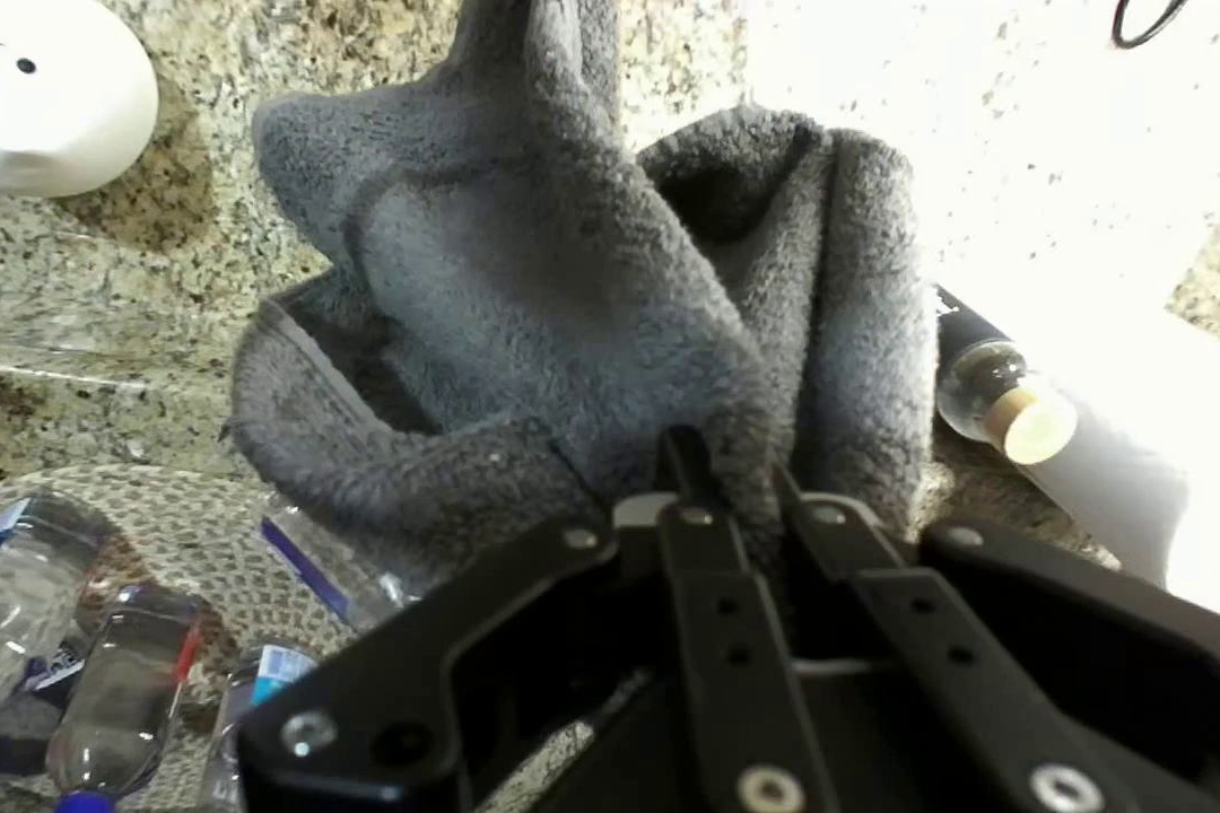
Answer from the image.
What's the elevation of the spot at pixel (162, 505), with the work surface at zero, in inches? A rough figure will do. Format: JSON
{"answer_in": 5}

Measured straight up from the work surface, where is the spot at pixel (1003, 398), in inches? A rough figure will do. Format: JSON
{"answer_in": 8}

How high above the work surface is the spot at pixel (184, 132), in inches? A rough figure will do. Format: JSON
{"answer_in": 0}

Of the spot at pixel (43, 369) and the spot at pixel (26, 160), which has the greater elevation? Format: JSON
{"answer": "spot at pixel (26, 160)"}

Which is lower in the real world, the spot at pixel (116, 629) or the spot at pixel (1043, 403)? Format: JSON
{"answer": "spot at pixel (116, 629)"}

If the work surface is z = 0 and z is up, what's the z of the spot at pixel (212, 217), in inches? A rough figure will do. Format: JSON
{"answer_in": 0}

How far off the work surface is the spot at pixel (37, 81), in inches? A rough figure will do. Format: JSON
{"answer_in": 5}

